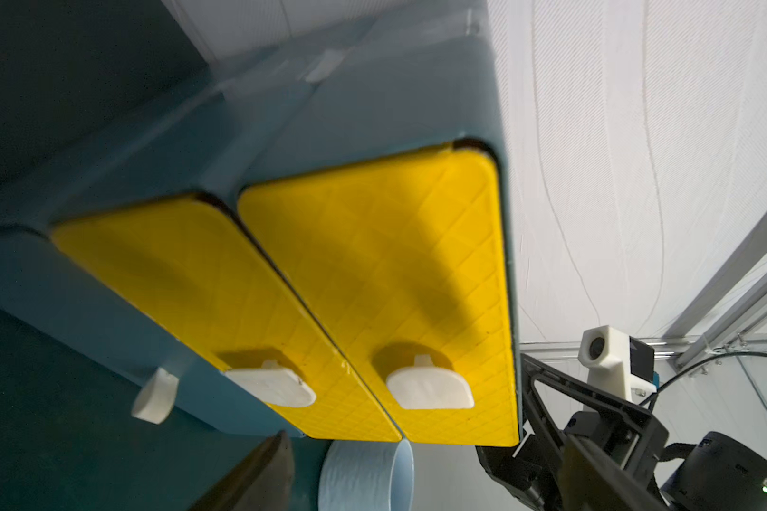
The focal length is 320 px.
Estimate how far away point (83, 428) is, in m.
0.167
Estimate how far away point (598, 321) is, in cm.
60.3
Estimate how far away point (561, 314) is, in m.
0.591
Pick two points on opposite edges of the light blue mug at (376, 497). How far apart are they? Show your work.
Real size ~ 11.7 cm
Edge pixels: (318, 497), (413, 497)
Size in the image = 413 - 318 = 95 px
